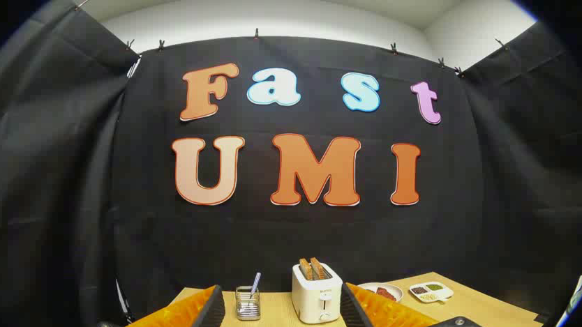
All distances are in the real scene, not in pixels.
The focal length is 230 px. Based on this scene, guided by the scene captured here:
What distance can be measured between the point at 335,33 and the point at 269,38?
16.19 inches

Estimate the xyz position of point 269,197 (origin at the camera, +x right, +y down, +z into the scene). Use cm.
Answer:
(-8.0, 14.6, 84.7)

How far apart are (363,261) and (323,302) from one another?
1.406 ft

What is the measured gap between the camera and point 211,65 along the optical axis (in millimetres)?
948

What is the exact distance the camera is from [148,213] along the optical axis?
2.517 feet

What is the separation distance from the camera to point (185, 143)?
33.33 inches

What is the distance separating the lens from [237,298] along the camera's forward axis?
0.530 metres

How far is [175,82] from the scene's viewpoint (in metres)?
0.903

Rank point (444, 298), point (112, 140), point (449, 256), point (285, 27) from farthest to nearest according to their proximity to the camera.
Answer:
point (285, 27) → point (449, 256) → point (112, 140) → point (444, 298)

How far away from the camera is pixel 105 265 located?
22.10 inches

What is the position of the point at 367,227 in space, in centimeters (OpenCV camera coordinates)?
(31.9, 29.5, 87.3)

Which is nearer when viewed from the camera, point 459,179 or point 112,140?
point 112,140

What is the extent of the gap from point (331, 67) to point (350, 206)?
757 mm

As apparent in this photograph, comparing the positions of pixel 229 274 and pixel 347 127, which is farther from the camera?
pixel 347 127

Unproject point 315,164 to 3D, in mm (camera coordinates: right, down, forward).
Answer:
(97, 2, 895)

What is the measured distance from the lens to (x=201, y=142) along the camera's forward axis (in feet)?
2.816

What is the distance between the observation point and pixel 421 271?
0.865 metres

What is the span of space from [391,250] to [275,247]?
0.516 metres

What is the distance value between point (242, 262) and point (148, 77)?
3.535 feet

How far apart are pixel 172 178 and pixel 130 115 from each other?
1.391 feet

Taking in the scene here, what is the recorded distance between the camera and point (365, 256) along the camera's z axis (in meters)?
0.845

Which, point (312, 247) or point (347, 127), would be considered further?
point (347, 127)

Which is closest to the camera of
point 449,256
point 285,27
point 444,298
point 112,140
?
point 444,298
